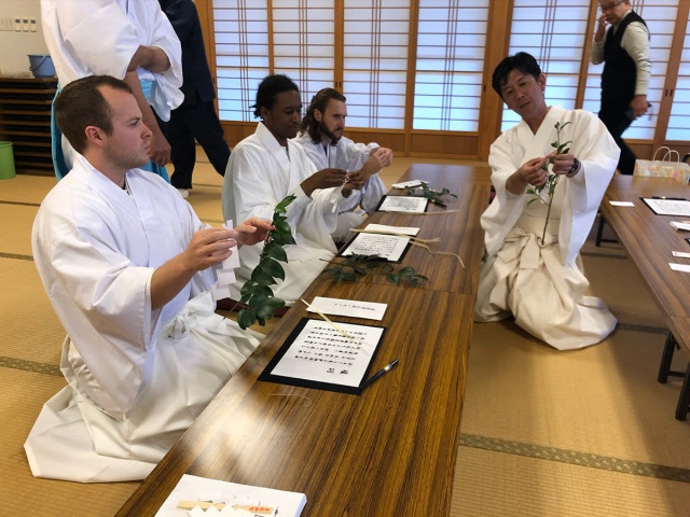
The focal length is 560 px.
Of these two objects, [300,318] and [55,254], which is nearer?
[55,254]

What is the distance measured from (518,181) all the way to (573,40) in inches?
191

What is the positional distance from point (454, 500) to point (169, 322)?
1118mm

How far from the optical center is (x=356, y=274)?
2.12m

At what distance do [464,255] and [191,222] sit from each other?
1.12 m

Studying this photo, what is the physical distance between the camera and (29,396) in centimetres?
223

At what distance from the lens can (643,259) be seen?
2326mm

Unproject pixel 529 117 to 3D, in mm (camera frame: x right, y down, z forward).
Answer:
(996, -758, 3016)

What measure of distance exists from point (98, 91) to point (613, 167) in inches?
93.9

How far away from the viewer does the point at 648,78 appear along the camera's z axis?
4.29 metres

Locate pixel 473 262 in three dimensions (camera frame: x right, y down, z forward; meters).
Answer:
(0.53, 0.02, 2.29)

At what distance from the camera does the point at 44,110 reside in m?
6.27

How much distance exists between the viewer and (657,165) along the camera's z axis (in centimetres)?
397

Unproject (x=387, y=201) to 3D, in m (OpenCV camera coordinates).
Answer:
(0.25, -0.33, 3.27)

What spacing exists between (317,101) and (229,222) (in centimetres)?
194

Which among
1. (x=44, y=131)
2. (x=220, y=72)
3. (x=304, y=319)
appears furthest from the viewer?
(x=220, y=72)

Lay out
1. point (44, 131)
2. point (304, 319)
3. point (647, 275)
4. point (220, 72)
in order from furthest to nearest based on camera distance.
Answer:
point (220, 72) > point (44, 131) > point (647, 275) > point (304, 319)

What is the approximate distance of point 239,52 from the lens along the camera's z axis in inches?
305

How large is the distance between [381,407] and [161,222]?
3.26ft

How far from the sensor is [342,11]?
721 centimetres

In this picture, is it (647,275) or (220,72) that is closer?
(647,275)

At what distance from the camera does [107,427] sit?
174 cm

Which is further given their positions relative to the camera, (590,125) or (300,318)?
(590,125)
